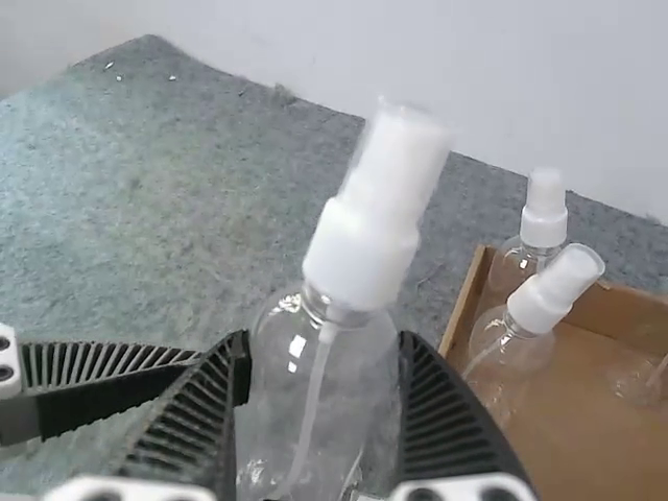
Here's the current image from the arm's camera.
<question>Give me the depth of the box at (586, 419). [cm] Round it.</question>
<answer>31 cm</answer>
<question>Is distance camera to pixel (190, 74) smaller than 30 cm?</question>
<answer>no</answer>
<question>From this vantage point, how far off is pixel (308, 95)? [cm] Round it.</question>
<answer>56 cm</answer>
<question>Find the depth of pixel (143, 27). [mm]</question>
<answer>656 mm</answer>
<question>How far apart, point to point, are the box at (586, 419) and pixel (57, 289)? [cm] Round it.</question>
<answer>40 cm</answer>
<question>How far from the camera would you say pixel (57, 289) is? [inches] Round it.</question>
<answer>15 in</answer>
